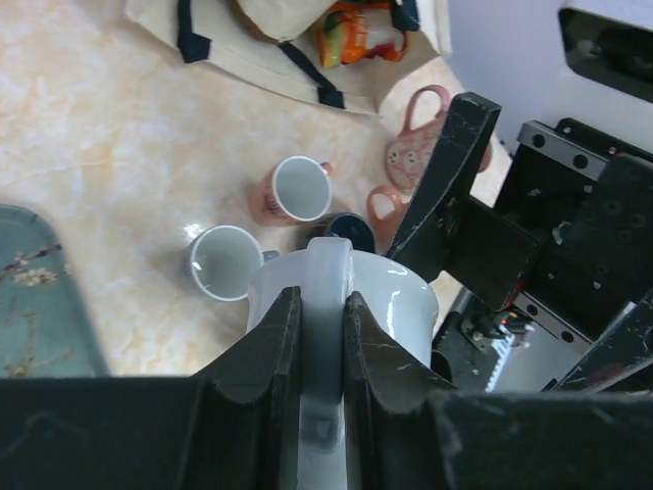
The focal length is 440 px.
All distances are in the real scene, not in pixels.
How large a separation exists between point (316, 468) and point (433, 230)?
0.421 feet

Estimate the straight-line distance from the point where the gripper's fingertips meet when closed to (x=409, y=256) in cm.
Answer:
7.9

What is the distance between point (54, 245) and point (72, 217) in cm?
3.2

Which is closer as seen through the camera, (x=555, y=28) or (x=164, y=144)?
(x=164, y=144)

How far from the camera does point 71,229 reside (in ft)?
1.337

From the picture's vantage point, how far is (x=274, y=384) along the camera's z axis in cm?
7.4

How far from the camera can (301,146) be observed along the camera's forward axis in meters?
0.562

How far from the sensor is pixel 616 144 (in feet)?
0.574

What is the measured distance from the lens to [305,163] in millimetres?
459

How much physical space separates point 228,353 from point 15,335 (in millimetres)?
374

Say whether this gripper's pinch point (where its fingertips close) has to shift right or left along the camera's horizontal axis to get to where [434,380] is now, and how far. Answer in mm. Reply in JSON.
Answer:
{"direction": "right", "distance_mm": 21}

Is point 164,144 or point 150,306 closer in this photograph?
point 150,306

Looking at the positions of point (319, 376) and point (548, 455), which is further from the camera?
point (319, 376)

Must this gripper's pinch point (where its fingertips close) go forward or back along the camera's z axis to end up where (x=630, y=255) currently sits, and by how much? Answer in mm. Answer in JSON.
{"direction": "forward", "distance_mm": 20}

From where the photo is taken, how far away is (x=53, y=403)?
0.032 m

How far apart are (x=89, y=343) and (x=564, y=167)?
401 mm

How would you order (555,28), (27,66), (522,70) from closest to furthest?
1. (27,66)
2. (555,28)
3. (522,70)

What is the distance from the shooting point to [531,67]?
29.07 inches

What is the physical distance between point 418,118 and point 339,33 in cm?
20.3

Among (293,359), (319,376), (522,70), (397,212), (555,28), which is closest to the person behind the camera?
(293,359)

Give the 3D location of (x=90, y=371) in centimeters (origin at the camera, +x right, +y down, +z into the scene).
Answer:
(-21.5, 11.5, 39.5)

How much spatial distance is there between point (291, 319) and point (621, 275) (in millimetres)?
140

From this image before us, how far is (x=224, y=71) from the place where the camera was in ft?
1.700

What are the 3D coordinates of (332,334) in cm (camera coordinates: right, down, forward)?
(0.1, 2.5, 12.5)

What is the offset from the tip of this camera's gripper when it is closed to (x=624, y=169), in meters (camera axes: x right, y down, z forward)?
(0.113, -0.047, 0.014)

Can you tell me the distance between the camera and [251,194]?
507 millimetres

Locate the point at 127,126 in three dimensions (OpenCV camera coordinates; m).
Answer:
(-0.206, -0.122, 0.449)
